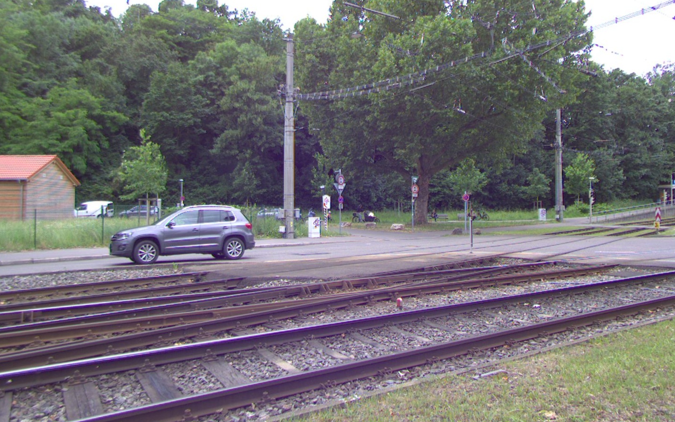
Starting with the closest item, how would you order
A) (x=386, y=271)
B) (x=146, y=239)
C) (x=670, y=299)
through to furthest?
(x=670, y=299)
(x=386, y=271)
(x=146, y=239)

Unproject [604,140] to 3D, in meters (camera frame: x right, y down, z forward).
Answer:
(35.45, -9.00, 62.76)

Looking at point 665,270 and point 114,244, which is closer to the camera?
point 665,270

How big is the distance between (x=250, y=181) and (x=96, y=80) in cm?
2195

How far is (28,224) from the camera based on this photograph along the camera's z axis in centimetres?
2171

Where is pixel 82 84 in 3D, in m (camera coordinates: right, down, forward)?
(-29.29, -13.87, 52.06)

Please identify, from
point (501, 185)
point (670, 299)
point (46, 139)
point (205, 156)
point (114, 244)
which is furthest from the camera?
point (501, 185)

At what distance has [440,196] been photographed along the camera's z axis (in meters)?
61.1

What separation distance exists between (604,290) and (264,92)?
46.0 m

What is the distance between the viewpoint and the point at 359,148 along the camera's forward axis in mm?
40282

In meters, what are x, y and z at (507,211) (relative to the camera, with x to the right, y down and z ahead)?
(18.06, -0.01, 50.30)

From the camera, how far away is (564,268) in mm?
12231

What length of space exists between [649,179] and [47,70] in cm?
7949

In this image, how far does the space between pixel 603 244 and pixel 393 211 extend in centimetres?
3350

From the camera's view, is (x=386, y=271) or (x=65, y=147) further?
(x=65, y=147)

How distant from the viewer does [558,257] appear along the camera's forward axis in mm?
14278

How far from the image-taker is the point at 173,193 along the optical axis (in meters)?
51.5

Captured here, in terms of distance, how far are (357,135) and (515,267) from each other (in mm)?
25665

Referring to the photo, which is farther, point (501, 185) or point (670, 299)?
point (501, 185)

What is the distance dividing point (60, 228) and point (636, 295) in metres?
21.5

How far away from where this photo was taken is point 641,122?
67512 mm

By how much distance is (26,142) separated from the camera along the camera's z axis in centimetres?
4534

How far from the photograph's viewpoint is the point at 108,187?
48.8 metres
